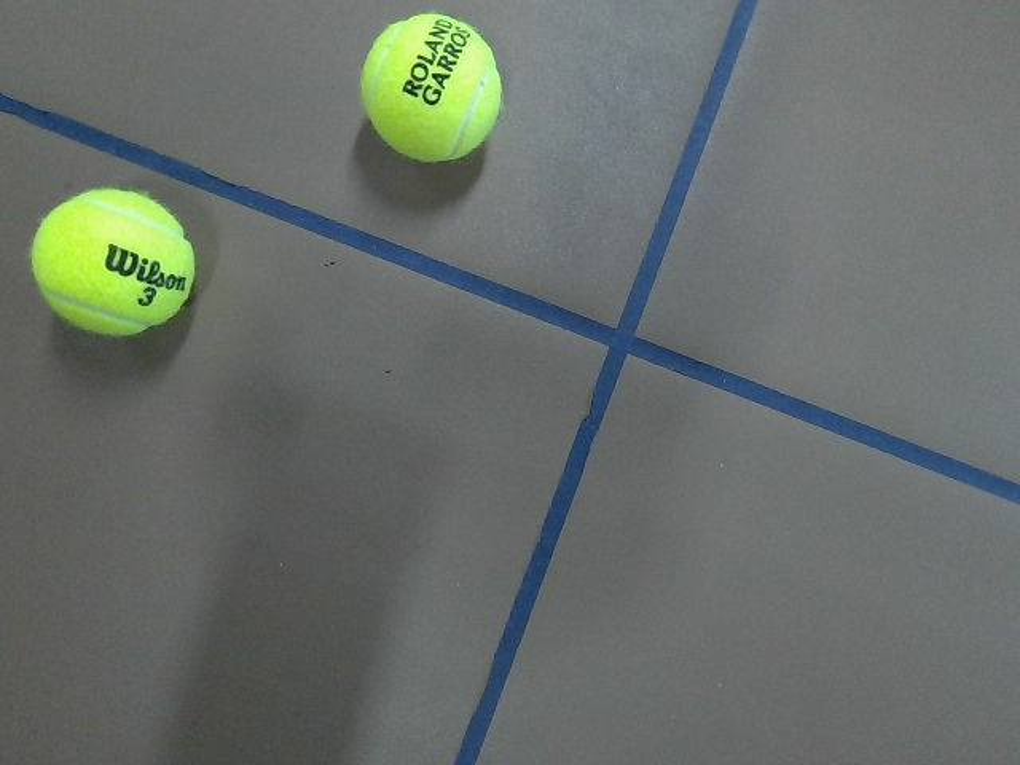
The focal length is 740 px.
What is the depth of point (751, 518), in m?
0.39
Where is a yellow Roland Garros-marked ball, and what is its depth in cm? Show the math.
Location: (429, 90)
Edge pixels: (365, 113), (496, 65)
Size in pixels = √((496 − 365)² + (113 − 65)²) = 140 px
Real size ≈ 6.7 cm
Distance = focal length × real size ÷ size in pixels = 740 × 6.7 ÷ 140 = 35.4 cm
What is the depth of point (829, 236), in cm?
40.3
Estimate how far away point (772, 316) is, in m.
0.40
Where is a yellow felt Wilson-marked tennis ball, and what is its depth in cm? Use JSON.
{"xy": [113, 263], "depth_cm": 32.4}
